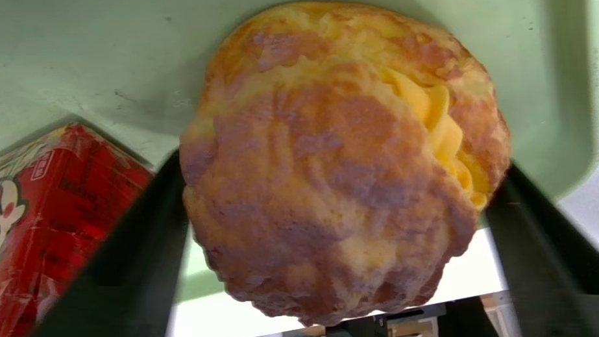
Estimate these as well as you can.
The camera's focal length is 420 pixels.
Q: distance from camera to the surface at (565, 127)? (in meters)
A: About 0.130 meters.
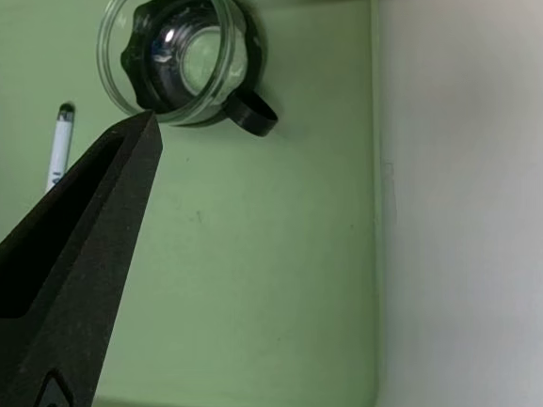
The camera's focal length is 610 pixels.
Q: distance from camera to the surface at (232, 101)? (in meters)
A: About 0.299 meters.
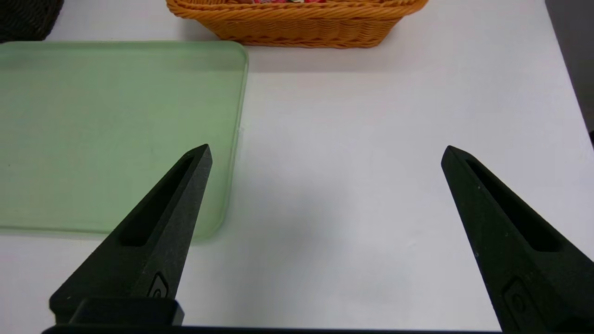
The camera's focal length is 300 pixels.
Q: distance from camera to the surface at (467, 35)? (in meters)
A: About 0.408 meters.
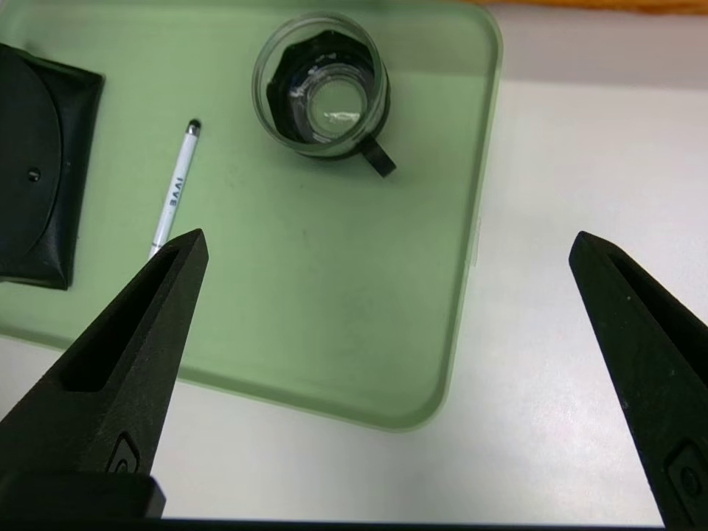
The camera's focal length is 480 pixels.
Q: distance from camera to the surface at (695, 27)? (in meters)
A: About 0.272 meters.
